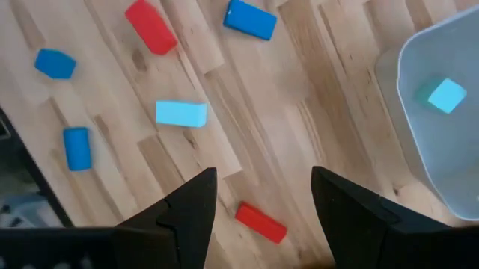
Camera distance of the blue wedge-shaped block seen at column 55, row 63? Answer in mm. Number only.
334
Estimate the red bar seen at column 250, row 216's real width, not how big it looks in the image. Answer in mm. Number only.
27
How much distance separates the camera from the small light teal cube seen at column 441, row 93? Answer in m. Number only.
0.265
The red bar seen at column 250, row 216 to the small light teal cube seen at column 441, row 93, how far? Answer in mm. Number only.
279
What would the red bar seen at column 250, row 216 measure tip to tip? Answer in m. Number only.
0.079
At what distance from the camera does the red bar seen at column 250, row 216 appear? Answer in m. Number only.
0.350
